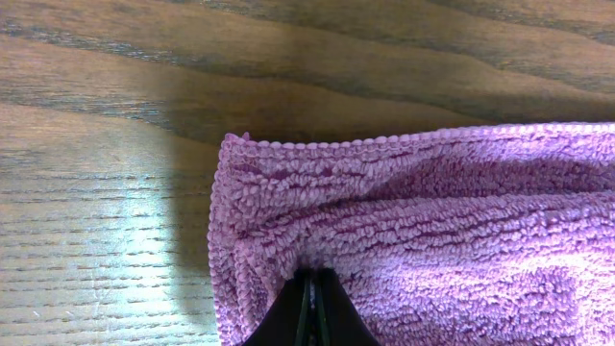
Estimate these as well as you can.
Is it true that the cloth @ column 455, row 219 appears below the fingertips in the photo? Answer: No
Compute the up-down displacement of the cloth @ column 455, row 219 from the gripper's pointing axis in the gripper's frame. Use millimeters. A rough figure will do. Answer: Up 19 millimeters
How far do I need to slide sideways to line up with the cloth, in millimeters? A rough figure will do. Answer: Right 44 millimeters
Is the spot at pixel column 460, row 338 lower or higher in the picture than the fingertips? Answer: Lower
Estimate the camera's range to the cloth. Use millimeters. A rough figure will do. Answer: 92 millimeters
